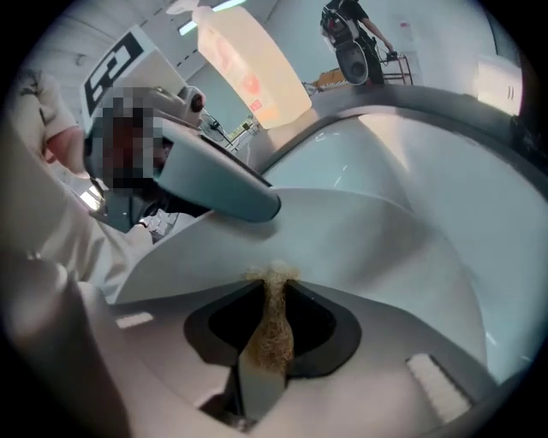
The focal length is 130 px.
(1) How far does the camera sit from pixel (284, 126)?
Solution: 19.2cm from the camera.
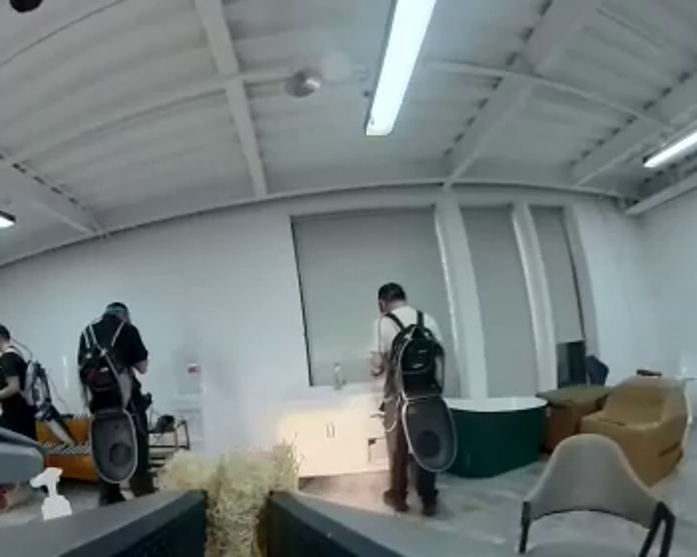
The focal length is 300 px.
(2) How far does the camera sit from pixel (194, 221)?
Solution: 278.1cm from the camera.
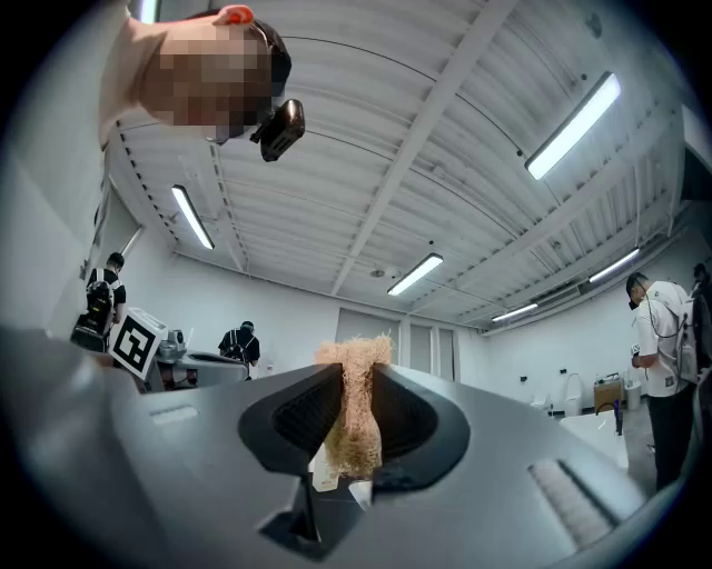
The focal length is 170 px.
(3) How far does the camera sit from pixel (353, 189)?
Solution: 152.0cm from the camera.
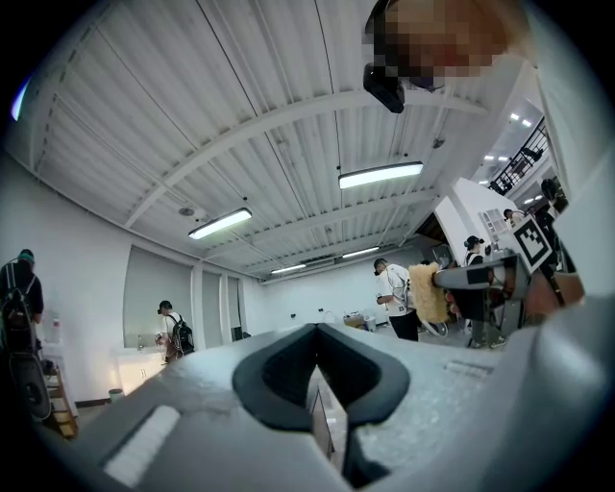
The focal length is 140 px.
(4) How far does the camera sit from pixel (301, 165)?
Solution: 161.7cm from the camera.
